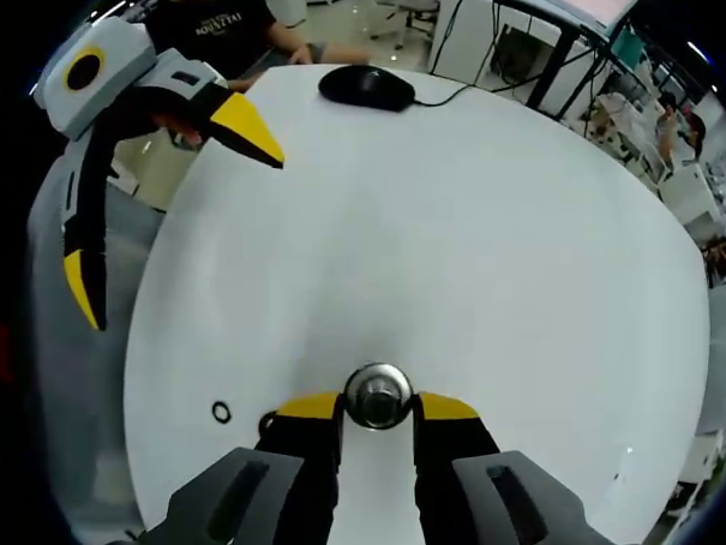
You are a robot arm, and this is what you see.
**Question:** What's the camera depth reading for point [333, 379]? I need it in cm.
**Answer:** 16.4

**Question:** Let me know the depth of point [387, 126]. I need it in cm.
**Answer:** 23.0

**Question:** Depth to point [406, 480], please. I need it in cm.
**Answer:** 14.0

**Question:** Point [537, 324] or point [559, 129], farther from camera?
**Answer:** point [559, 129]

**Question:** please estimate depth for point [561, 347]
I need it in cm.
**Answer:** 16.5

